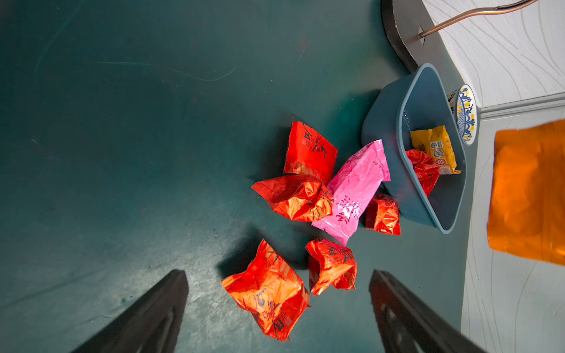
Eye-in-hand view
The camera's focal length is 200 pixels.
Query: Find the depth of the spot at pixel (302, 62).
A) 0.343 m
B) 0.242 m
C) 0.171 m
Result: B
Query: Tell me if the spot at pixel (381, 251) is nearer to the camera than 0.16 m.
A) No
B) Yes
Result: A
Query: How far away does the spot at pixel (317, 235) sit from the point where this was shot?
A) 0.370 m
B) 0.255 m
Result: B
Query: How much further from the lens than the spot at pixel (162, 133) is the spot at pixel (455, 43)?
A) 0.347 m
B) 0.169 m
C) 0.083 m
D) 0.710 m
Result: A
